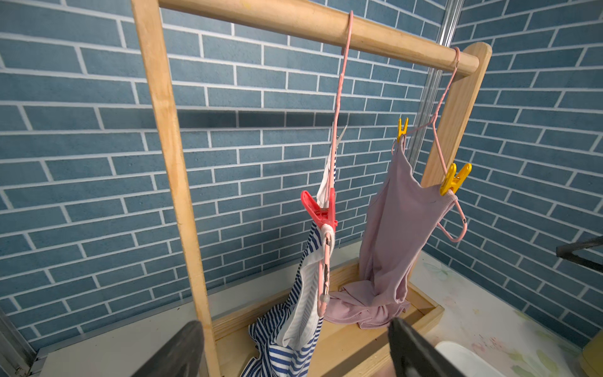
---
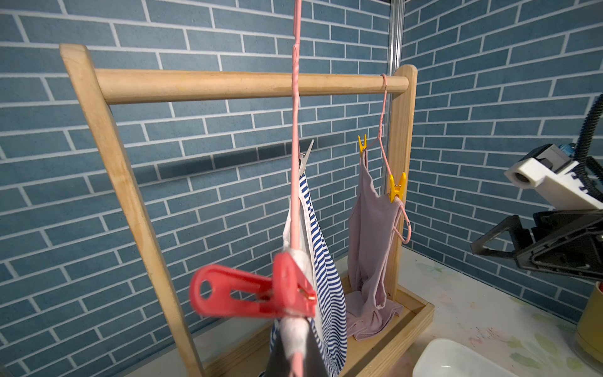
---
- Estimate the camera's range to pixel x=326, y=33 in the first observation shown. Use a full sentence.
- Pixel x=326, y=33 in the first observation shown is at a depth of 22.0 centimetres.
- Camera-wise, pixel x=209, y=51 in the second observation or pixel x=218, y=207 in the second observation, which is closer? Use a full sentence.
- Out of pixel x=209, y=51 in the second observation and pixel x=218, y=207 in the second observation, closest to the camera is pixel x=209, y=51 in the second observation.
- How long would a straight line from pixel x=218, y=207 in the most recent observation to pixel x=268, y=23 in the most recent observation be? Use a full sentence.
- Pixel x=218, y=207 in the most recent observation and pixel x=268, y=23 in the most recent observation are 45.2 centimetres apart.
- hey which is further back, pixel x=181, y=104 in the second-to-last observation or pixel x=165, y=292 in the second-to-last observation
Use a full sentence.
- As for pixel x=181, y=104 in the second-to-last observation and pixel x=165, y=292 in the second-to-last observation, the farther away is pixel x=165, y=292 in the second-to-last observation.
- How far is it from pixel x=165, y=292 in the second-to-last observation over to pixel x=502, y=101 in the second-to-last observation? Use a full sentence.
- Pixel x=165, y=292 in the second-to-last observation and pixel x=502, y=101 in the second-to-last observation sit about 107.8 centimetres from each other.
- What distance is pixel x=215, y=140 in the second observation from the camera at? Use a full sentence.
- Pixel x=215, y=140 in the second observation has a depth from the camera of 52.5 centimetres.
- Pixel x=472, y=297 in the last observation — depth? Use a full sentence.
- From the look of it, pixel x=472, y=297 in the last observation is 63.0 centimetres from the camera.
